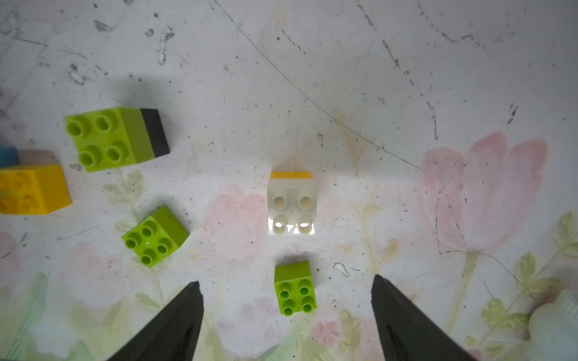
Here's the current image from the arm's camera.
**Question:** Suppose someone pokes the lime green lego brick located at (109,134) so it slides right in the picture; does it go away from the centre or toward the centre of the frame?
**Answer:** Toward the centre.

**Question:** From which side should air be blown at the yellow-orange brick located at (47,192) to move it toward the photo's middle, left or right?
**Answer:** Left.

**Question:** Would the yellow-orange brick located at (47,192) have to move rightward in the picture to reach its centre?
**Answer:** Yes.

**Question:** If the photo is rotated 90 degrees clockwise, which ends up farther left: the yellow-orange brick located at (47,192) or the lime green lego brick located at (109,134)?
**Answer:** The yellow-orange brick.

